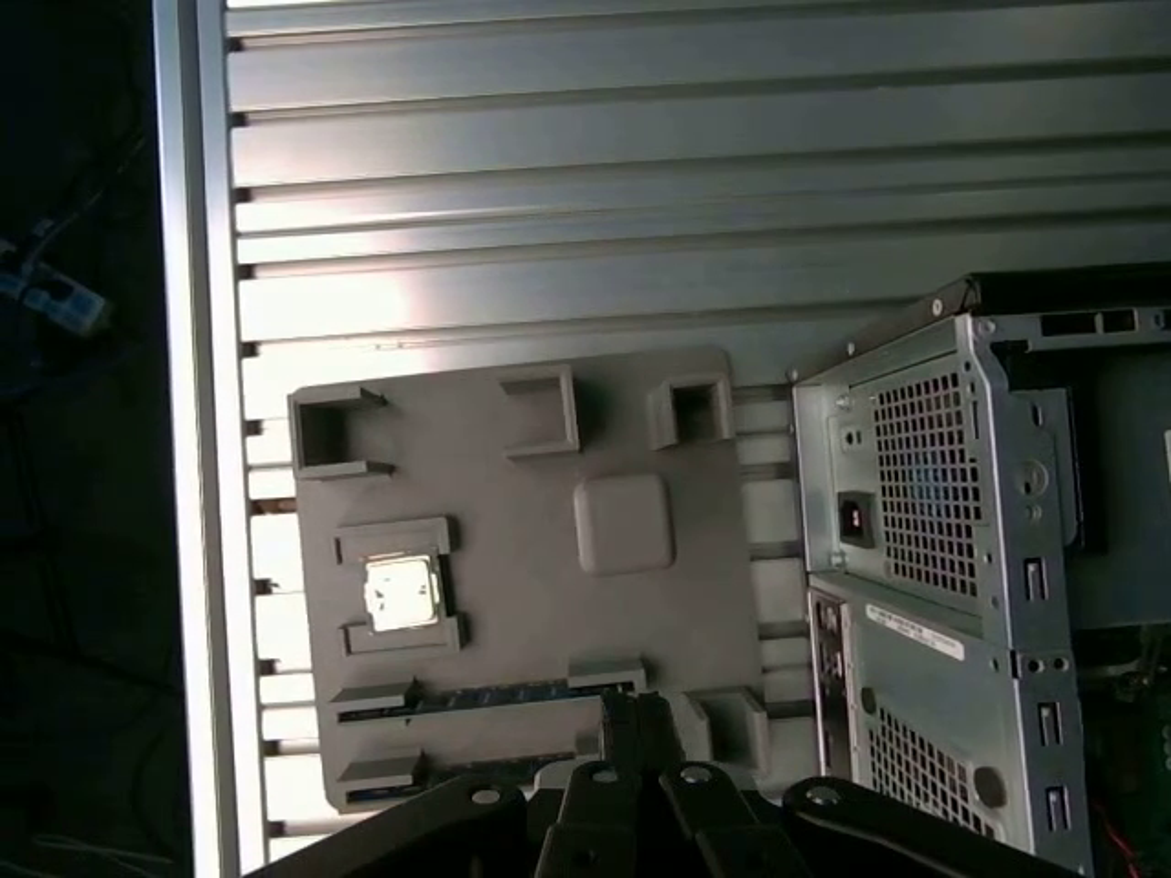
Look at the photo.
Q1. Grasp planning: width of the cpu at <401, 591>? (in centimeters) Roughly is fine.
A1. 4 cm.

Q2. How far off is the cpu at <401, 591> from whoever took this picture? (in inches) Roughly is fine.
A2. 13 in.

